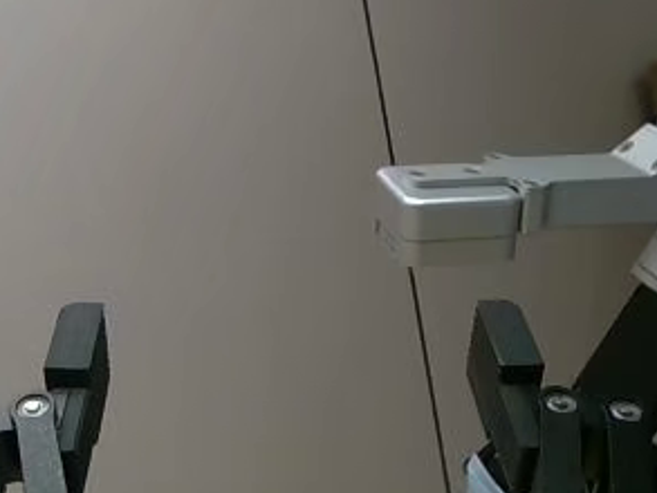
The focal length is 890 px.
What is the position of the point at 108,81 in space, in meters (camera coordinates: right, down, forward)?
(-0.105, -0.079, 0.411)

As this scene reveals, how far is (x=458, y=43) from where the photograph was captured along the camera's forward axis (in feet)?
2.159

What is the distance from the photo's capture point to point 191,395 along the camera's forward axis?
1.439ft

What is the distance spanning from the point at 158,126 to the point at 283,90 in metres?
0.099

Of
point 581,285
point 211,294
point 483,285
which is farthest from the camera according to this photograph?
point 581,285

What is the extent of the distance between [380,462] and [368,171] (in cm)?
17.8

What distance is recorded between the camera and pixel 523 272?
27.60 inches

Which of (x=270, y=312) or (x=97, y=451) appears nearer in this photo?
(x=97, y=451)

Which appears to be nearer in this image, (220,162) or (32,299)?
(32,299)

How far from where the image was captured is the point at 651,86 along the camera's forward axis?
916 mm

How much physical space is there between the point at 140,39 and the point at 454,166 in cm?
19.0

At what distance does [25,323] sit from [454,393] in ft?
1.088

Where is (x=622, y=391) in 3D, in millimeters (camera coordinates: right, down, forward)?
(112, 55, 354)

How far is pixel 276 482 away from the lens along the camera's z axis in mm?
480

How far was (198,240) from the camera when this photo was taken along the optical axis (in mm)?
449

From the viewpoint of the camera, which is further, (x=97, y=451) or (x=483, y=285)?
(x=483, y=285)

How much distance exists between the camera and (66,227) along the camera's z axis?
388mm

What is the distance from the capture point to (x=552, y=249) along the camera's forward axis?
2.426 ft

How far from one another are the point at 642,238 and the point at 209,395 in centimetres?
56.9

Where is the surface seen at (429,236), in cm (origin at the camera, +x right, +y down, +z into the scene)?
(3.2, -0.4, 29.3)

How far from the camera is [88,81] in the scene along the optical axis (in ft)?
1.317

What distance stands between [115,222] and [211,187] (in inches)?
2.59

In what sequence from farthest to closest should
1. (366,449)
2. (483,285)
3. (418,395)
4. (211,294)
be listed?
(483,285) > (418,395) > (366,449) > (211,294)
